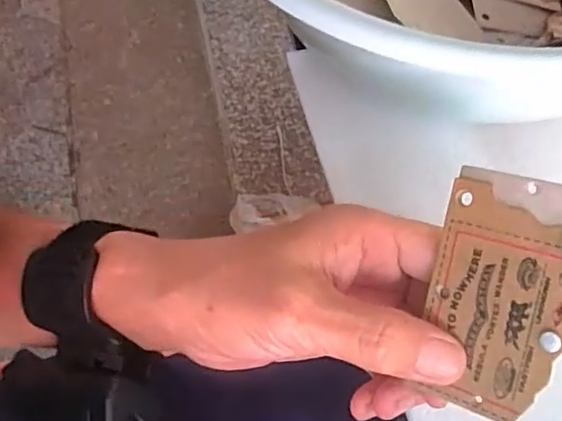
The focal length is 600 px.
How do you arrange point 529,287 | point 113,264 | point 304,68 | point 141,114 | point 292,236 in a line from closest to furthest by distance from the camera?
1. point 529,287
2. point 292,236
3. point 113,264
4. point 304,68
5. point 141,114

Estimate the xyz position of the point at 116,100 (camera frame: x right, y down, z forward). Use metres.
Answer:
(-0.338, -0.230, 1.291)

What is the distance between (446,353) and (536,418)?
75 mm

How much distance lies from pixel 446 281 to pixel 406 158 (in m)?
0.121

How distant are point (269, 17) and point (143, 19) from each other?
28.0 cm

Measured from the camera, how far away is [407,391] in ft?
0.724

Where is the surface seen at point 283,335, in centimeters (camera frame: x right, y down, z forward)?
(0.1, 4.3, 20.9)

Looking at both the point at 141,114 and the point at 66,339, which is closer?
the point at 66,339

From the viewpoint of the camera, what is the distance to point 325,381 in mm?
420

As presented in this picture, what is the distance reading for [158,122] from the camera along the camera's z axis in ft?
4.070

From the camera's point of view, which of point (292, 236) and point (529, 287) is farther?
point (292, 236)

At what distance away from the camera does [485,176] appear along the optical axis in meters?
0.210

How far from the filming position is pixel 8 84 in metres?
1.346

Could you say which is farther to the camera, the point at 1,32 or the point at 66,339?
the point at 1,32

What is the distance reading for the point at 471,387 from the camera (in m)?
0.206

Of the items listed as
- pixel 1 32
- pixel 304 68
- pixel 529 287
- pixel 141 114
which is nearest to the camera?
pixel 529 287

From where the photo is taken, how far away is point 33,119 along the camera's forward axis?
4.142 feet

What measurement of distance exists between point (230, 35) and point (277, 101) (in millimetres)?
210

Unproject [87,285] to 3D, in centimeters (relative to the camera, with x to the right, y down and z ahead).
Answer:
(-7.8, 3.1, 25.5)

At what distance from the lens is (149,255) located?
250mm

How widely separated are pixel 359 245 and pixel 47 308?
136mm

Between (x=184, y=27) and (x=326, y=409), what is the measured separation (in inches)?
44.54

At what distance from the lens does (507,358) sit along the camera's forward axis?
0.652ft
